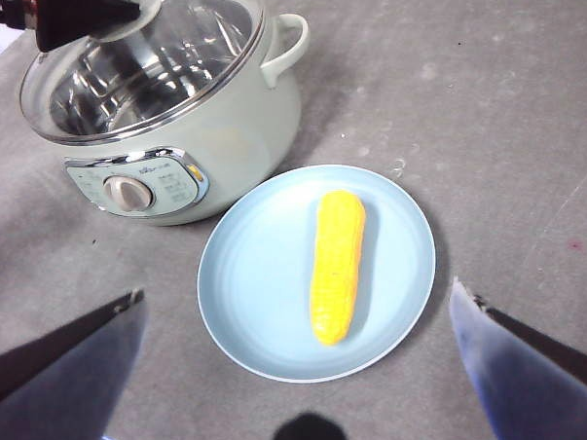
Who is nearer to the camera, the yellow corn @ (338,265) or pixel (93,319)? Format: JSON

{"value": "pixel (93,319)"}

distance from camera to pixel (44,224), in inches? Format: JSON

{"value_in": 20.1}

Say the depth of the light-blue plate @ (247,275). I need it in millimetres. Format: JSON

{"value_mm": 394}

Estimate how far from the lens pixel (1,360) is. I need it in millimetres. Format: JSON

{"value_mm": 87}

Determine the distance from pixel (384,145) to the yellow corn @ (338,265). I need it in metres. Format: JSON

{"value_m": 0.166}

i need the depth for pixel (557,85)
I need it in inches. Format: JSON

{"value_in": 16.9}

